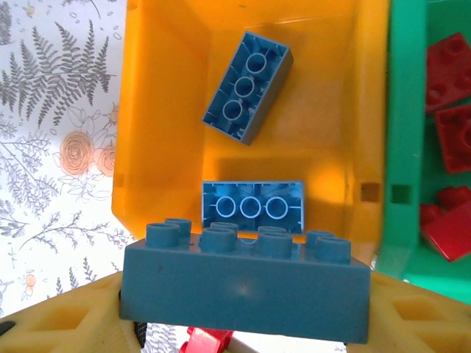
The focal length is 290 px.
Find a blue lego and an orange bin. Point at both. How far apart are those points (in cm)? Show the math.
Blue lego: at (255, 75), depth ≈ 17.6 cm
Orange bin: at (319, 137), depth ≈ 18.3 cm
Gap across the image ≈ 5.6 cm
Depth gap = 18.3 - 17.6 = 0.7 cm
Total distance = √(gap across the image² + depth gap²) = √(5.6² + 0.7²) = 5.6 cm
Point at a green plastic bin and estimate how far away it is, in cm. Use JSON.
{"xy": [421, 22], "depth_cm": 9.9}
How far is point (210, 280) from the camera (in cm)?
7.0
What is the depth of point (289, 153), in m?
0.189
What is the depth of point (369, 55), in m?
0.106
